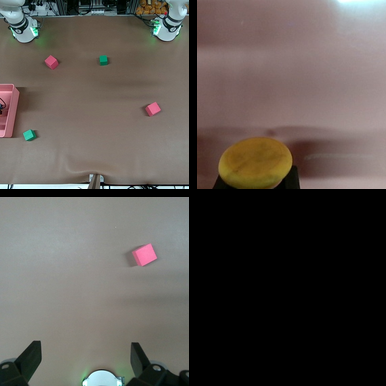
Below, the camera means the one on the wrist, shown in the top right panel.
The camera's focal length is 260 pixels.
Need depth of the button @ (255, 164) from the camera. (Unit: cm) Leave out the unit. 13.2
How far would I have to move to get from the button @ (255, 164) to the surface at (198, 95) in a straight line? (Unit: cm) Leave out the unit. 6.5
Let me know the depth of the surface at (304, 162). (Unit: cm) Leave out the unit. 18.1
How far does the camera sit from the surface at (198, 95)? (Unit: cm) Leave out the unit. 16.7
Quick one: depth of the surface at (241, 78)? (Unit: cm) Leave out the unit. 16.2
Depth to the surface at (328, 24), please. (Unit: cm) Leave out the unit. 14.9
